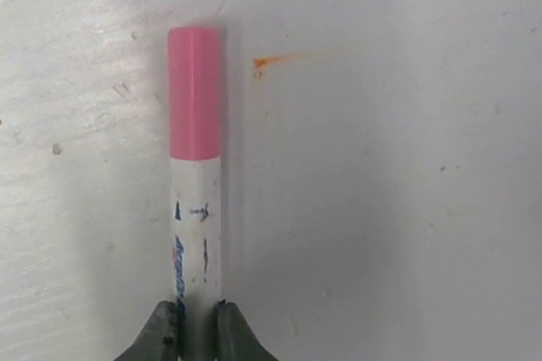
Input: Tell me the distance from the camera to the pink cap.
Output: 12.3 cm
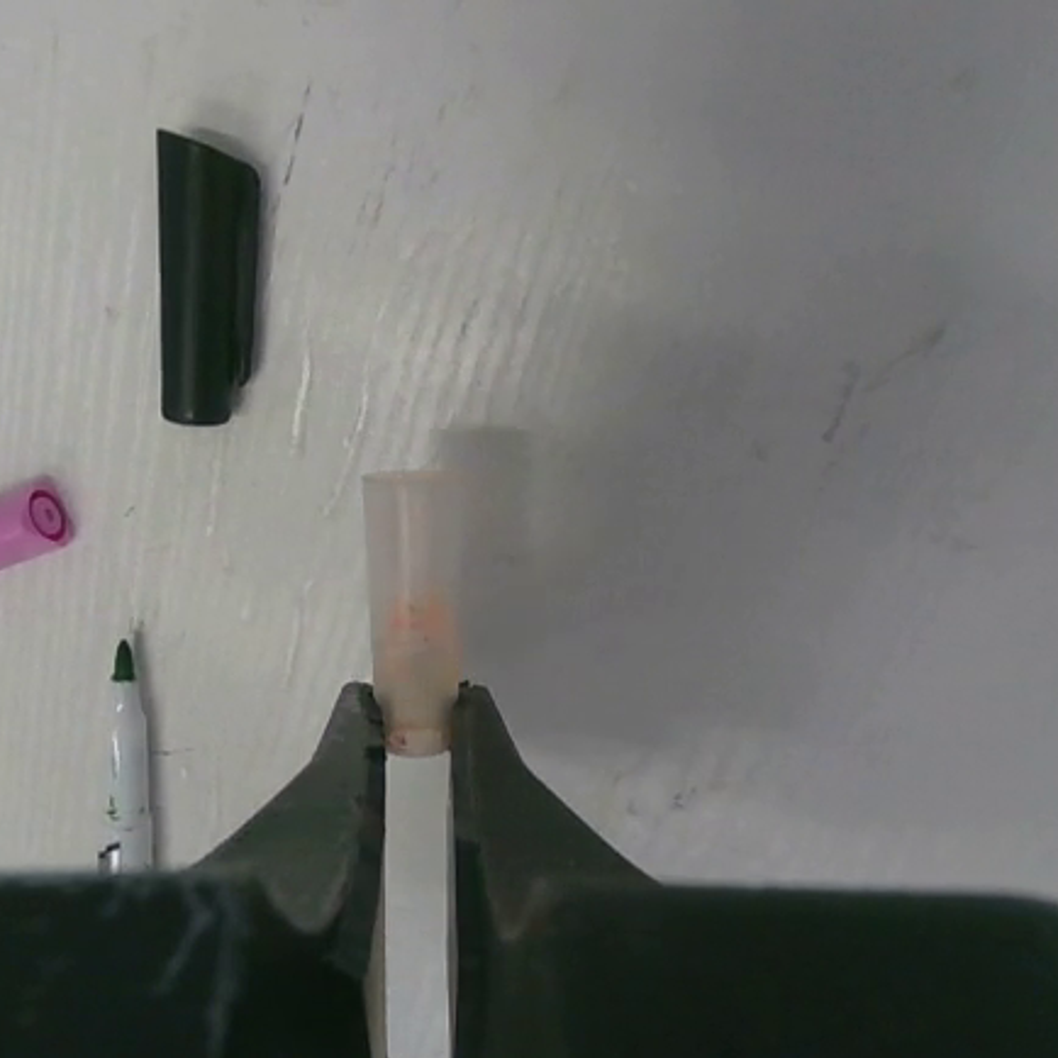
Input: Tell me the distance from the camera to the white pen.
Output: 13.8 cm
